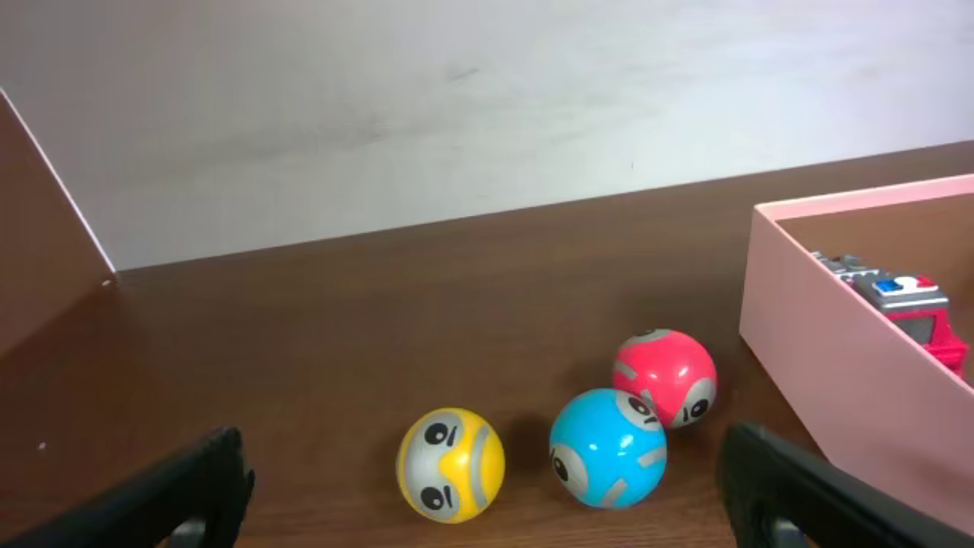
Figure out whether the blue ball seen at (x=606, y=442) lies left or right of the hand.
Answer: right
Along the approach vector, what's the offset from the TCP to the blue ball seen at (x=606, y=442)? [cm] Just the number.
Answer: 10.4
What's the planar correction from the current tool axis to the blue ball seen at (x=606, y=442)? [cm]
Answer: 5.6 to the right, 10.1 down
